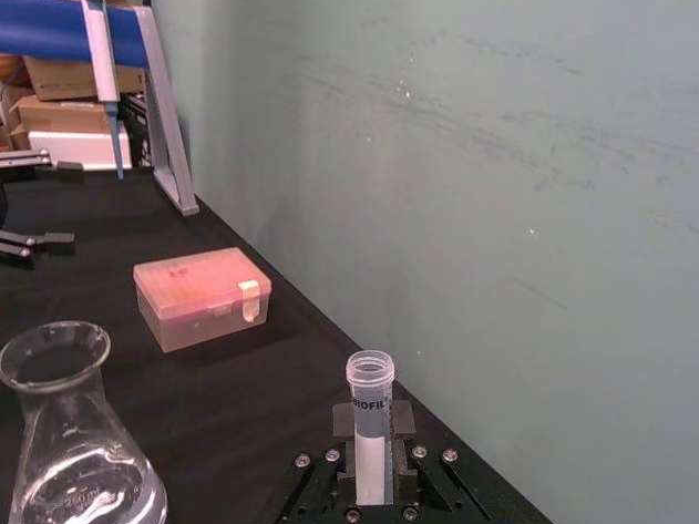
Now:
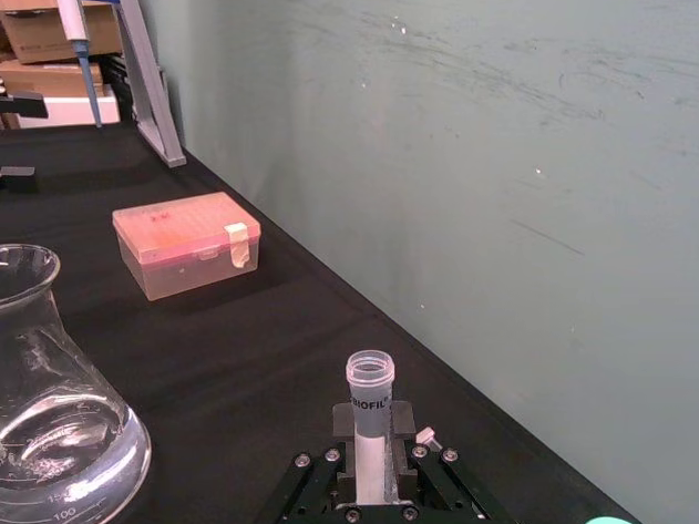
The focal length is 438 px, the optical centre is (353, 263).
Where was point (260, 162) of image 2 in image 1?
[265, 203]
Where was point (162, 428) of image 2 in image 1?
[175, 481]
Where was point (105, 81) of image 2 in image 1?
[119, 117]
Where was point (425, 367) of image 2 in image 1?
[423, 426]
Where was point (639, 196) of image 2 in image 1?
[626, 262]
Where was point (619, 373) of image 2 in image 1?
[609, 430]
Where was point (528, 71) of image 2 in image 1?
[523, 140]
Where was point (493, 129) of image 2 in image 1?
[490, 190]
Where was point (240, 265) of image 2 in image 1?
[250, 319]
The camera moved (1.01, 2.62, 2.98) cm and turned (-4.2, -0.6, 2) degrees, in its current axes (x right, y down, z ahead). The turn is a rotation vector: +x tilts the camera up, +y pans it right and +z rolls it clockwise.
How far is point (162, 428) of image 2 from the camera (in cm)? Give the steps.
Same point in image 1: (175, 481)
Lens distortion: small
Corrected for the turn = (175, 481) rotated by (4.2, 0.6, -2) degrees = (193, 447)
Disparity in x = 193 - 162 = 31 px
Pixels from centre = 193 - 353 = -160 px
Depth = (focal length × move right - pixels from centre × move ahead) / disparity = (438 × 1.01 - (-160) × 2.98) / 31 = (442.38 - (-476.8)) / 31 = 919.18 / 31 = 29.7 cm
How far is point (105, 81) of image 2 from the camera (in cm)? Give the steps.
Same point in image 1: (119, 117)
Lens distortion: small
Corrected for the turn = (119, 117) rotated by (4.2, 0.6, -2) degrees = (113, 90)
Disparity in y = 90 - 81 = 9 px, too small to triangulate
Depth by eye ≈ 152.3 cm
